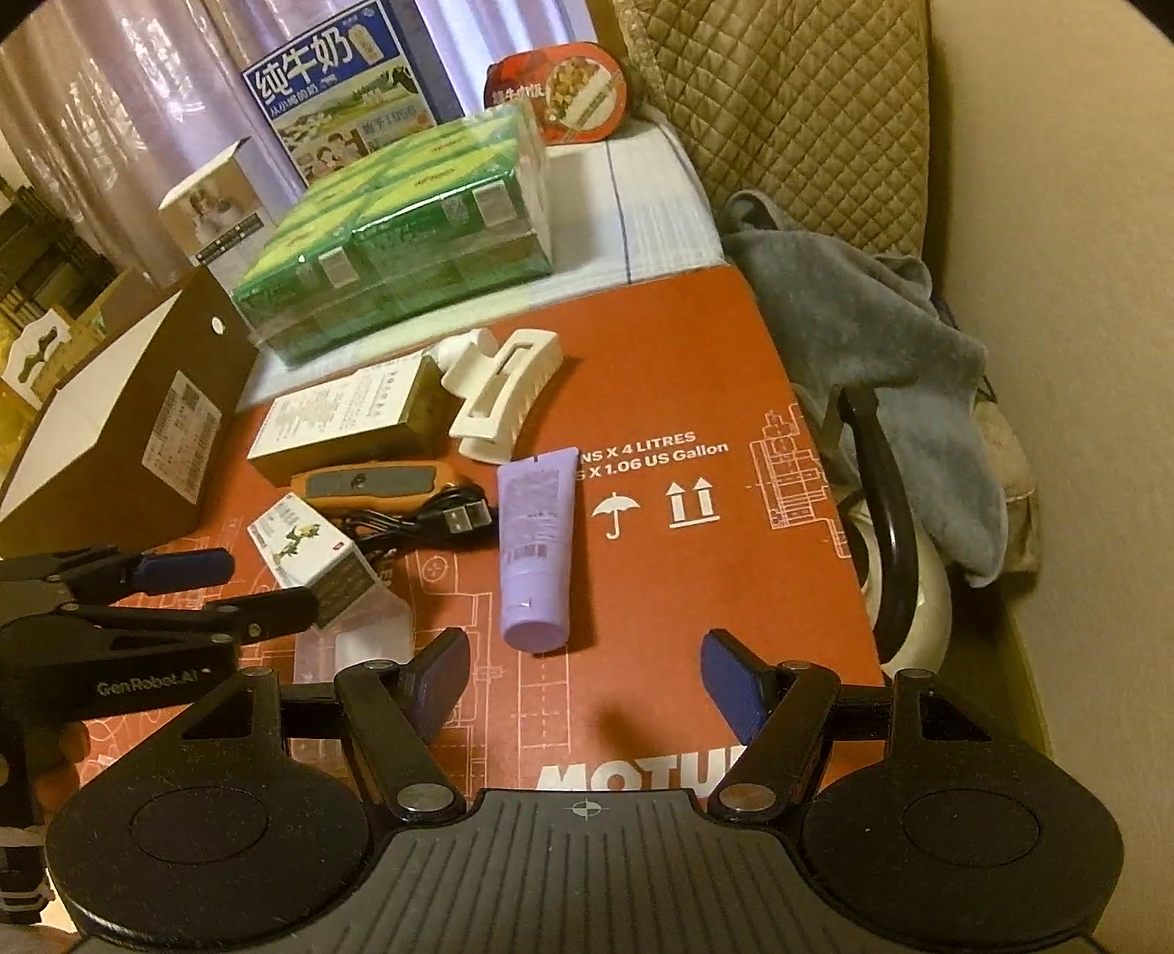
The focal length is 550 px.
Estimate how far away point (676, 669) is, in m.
0.22
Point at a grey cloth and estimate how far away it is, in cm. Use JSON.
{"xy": [850, 316], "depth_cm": 56.2}
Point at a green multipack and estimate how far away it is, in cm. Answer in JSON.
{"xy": [438, 220], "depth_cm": 34.6}
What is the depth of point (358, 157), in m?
0.57
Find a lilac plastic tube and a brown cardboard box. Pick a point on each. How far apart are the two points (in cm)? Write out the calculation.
Lilac plastic tube: at (536, 488), depth ≈ 27.0 cm
Brown cardboard box: at (116, 459), depth ≈ 28.8 cm
Gap across the image ≈ 31.6 cm
Depth gap = 28.8 − 27.0 = 1.8 cm
Straight-line distance = √(gap across the image² + depth gap²) = √(31.6² + 1.8²) = 31.7 cm
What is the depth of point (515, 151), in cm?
34.4
